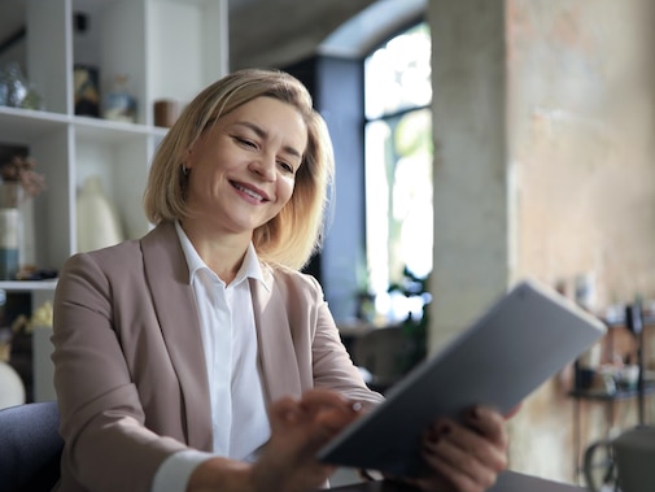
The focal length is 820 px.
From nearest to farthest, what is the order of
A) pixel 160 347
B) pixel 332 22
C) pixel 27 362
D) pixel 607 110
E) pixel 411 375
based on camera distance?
pixel 411 375, pixel 160 347, pixel 27 362, pixel 607 110, pixel 332 22

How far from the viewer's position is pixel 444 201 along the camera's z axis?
374cm

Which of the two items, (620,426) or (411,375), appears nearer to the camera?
(411,375)

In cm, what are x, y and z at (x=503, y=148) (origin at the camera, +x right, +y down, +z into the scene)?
(76, -42, 353)

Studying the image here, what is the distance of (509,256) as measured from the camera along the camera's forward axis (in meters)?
3.48

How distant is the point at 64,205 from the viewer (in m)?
2.68

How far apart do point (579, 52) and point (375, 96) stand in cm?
272

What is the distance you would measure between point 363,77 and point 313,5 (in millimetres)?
700

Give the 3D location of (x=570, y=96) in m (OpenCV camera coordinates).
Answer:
(1.13, -0.69, 3.78)

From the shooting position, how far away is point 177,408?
119 cm

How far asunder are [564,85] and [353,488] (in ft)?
10.2

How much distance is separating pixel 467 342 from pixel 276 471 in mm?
260

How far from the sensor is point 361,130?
650 centimetres

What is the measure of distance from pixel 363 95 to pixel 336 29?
665 millimetres

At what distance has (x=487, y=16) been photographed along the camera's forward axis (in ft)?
11.8

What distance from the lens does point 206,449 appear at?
122 centimetres

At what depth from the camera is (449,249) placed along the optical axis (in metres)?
3.70

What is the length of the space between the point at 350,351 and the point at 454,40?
2367mm

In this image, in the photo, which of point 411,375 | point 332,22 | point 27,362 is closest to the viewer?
point 411,375

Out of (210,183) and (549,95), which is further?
(549,95)

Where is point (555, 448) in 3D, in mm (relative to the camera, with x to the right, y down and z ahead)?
(1039, 921, 3698)

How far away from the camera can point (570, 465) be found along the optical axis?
376 centimetres
